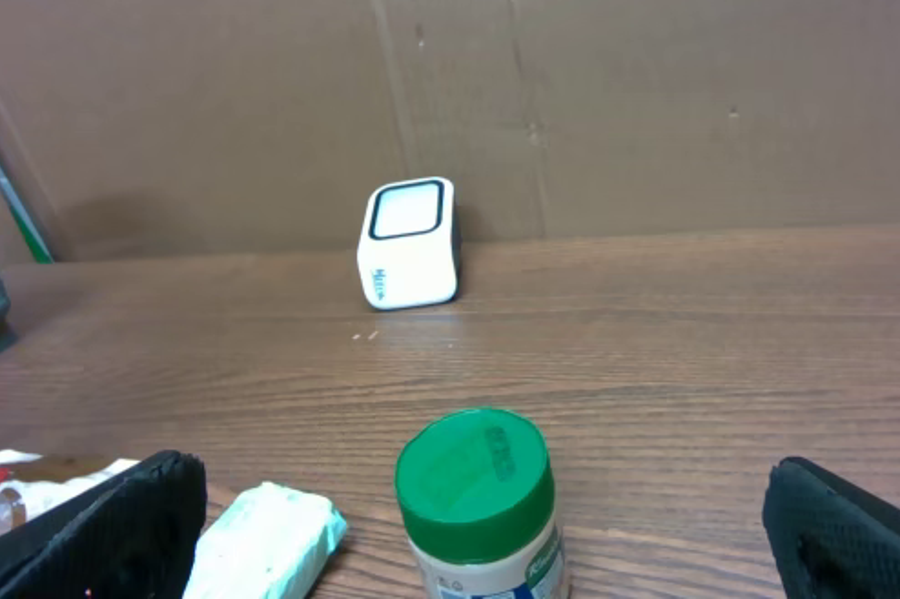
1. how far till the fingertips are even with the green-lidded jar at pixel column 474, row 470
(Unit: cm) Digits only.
11.3
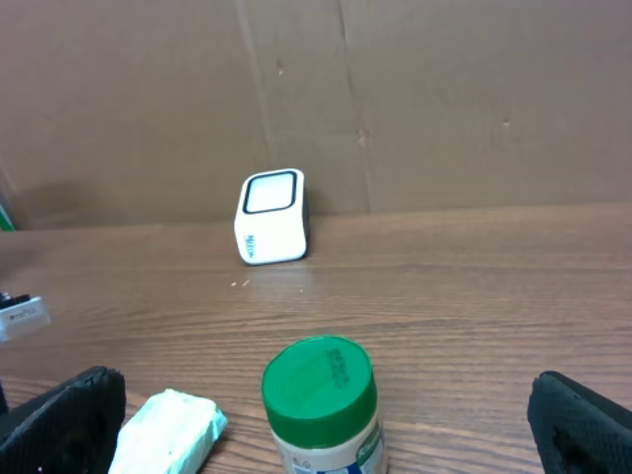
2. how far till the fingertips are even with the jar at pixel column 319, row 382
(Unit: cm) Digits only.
11.2
